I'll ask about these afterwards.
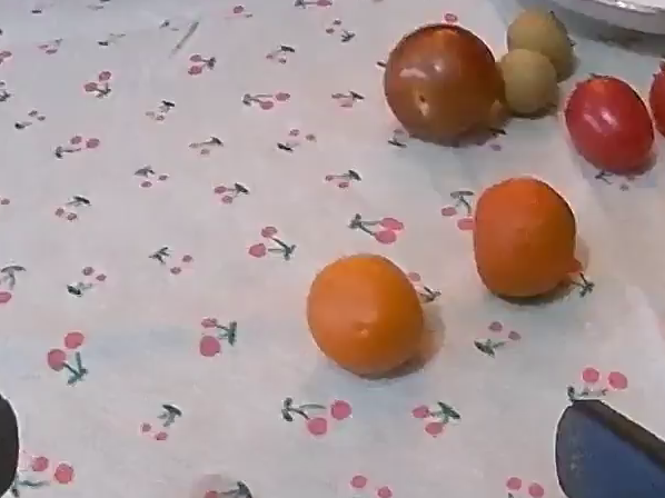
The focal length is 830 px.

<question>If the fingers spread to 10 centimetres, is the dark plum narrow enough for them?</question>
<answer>Yep.</answer>
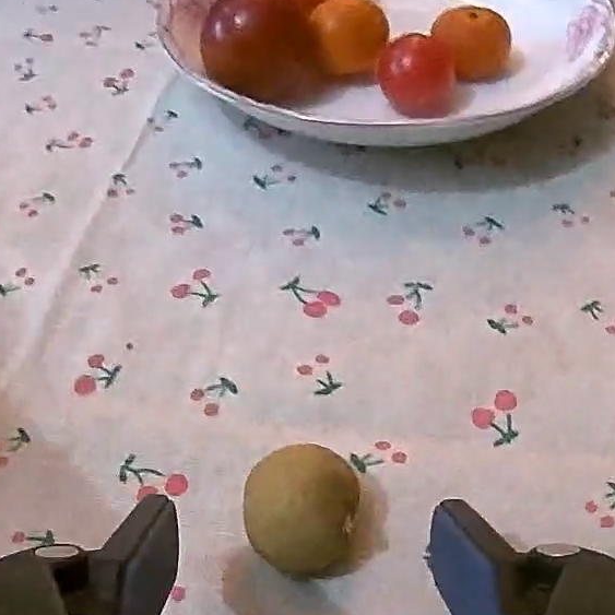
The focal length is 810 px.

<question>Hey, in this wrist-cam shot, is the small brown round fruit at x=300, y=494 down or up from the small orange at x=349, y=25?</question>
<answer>Down.</answer>
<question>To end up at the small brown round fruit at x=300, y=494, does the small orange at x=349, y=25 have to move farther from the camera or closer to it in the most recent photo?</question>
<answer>Closer.</answer>
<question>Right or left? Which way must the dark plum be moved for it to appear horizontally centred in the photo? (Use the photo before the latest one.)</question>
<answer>Left.</answer>
